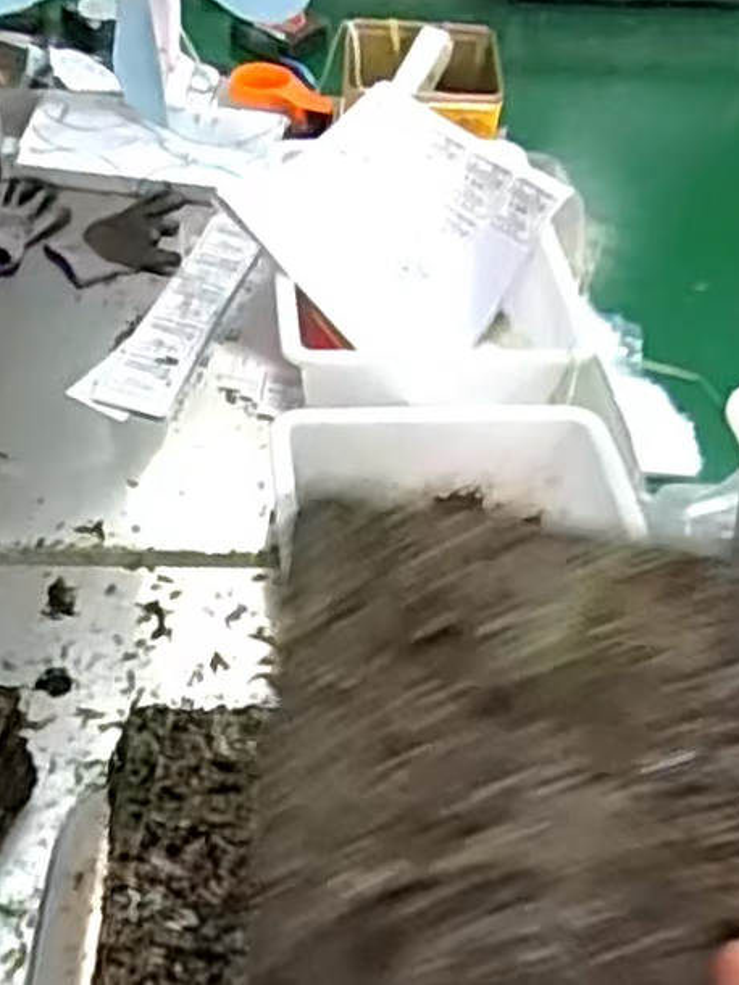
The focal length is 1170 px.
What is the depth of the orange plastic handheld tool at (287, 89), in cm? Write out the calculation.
Opposite edges: (228, 77), (335, 109)
Actual size parallel to the image plane: about 13.9 cm
Apparent size = sqrt((335 - 228)^2 + (109 - 77)^2) = 112 px
Distance = focal length * actual size / apparent size = 1170 * 13.9 / 112 = 145.2 cm
